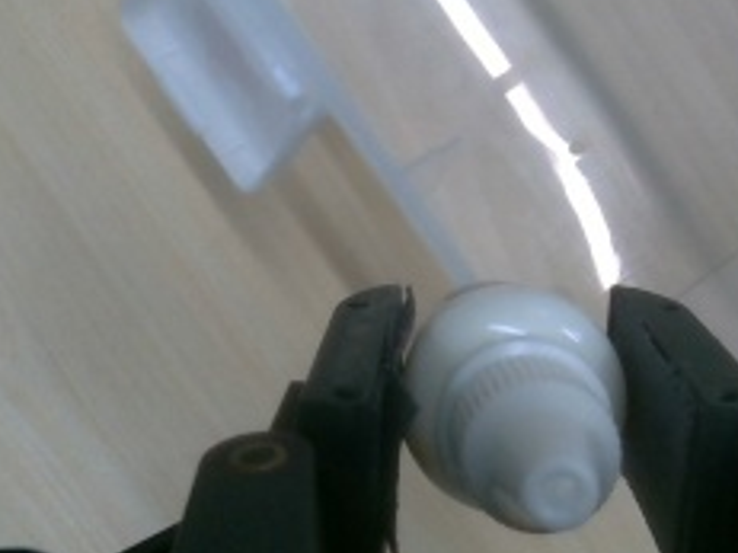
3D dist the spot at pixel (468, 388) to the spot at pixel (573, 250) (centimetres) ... 19.9
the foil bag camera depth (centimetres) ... Foil bag not visible.
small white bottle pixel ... (515, 397)
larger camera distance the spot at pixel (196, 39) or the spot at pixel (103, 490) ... spot at pixel (103, 490)
